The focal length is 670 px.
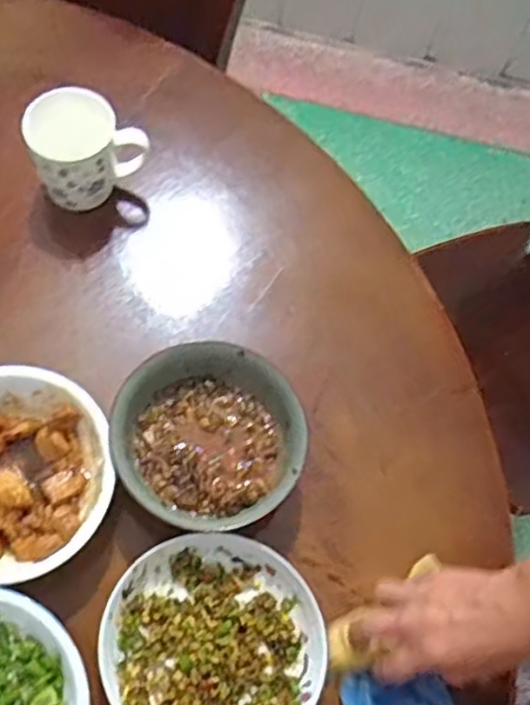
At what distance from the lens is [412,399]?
684 millimetres

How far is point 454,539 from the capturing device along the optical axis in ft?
2.042

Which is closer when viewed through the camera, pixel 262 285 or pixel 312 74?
pixel 262 285

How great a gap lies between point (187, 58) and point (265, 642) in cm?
65.9

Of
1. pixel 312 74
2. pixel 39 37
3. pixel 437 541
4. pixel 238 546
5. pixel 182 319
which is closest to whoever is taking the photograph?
pixel 238 546

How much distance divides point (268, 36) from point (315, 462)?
5.978 feet

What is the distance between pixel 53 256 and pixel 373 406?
14.16 inches

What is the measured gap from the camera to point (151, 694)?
49.6 cm

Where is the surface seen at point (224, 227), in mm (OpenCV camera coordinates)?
(-43, -124, 717)

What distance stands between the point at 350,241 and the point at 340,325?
96 mm

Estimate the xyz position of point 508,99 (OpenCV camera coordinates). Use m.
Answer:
(0.758, -0.778, 2.380)

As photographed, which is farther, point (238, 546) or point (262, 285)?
point (262, 285)

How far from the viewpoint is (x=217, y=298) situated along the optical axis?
0.688m

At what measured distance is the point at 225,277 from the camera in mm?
696

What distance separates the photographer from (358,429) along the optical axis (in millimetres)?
659

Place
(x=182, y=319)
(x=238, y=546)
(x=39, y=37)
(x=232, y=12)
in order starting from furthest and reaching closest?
(x=232, y=12) > (x=39, y=37) > (x=182, y=319) > (x=238, y=546)

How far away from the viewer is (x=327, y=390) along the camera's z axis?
66.4cm

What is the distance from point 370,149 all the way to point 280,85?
35.2cm

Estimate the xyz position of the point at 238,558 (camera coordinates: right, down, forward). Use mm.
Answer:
(-22, 175, 551)

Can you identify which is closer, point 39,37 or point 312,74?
point 39,37

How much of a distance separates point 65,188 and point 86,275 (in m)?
0.085

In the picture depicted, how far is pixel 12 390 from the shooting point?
57.3 cm

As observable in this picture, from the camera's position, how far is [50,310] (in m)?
0.681
